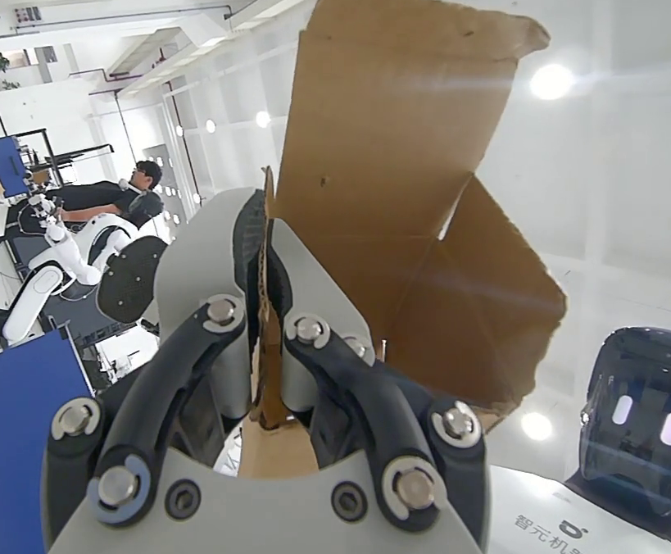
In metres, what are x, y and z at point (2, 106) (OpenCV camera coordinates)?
(-5.309, -2.699, 5.108)

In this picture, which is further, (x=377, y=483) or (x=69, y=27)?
(x=69, y=27)

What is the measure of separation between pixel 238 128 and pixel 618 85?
235.09 inches

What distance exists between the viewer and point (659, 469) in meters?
0.523

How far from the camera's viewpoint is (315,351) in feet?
0.282

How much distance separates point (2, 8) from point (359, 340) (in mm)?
7390

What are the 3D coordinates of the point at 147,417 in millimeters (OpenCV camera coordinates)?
(-32, 25, 67)

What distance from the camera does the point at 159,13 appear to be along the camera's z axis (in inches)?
220.84

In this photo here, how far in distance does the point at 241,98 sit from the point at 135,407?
8.189 metres

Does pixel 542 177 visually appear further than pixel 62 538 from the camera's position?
Yes

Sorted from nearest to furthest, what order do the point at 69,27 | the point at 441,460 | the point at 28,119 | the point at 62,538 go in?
the point at 62,538
the point at 441,460
the point at 69,27
the point at 28,119

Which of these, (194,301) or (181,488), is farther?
(194,301)

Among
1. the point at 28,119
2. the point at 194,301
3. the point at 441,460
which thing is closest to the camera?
the point at 441,460

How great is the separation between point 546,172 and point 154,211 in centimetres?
456.2

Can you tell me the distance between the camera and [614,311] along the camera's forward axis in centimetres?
514.8

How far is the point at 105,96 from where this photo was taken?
6247 millimetres

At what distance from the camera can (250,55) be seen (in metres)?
6.711

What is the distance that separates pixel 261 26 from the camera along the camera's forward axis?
6392mm

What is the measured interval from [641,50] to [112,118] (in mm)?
7570

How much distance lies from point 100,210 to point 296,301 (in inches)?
106.53

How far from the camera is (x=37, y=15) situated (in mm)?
4599

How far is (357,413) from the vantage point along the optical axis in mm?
77

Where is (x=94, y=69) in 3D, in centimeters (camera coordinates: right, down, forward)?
(-428.1, -371.0, 599.0)
